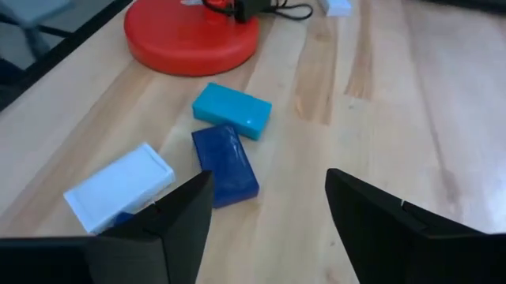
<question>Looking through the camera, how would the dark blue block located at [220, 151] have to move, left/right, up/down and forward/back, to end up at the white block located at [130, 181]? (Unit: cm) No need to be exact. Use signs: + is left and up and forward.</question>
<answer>+6, -2, -2</answer>
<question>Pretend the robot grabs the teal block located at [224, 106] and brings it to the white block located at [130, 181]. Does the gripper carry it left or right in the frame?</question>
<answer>left</answer>
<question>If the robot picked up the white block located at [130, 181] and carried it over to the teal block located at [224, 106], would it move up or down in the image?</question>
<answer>up</answer>
